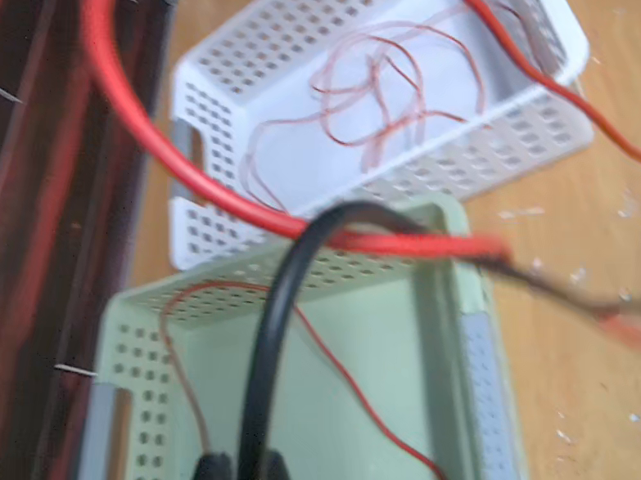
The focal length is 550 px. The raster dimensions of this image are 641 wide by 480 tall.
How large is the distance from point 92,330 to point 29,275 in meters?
0.090

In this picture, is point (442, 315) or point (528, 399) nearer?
point (528, 399)

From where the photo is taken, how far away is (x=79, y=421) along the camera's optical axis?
1.783 feet

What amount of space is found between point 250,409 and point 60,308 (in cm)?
51.9

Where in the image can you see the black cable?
(264, 336)

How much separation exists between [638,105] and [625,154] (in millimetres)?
30

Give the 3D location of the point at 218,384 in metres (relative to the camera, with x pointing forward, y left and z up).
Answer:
(0.455, 0.085, -0.108)

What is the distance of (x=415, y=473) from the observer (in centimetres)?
35.4

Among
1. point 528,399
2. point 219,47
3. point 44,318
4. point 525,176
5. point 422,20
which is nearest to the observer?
point 528,399

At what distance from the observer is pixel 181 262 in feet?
1.334

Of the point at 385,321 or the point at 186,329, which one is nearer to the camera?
the point at 385,321

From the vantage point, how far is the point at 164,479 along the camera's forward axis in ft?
1.447

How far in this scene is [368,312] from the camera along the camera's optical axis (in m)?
0.402

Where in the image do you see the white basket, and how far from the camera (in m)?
[277, 56], 0.502 m

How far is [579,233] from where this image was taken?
0.348 metres

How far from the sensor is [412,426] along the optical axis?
36.4 centimetres

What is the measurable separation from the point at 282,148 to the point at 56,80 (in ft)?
0.923

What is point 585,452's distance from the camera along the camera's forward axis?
0.317m

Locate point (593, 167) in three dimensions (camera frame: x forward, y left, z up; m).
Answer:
(0.355, -0.159, 0.043)
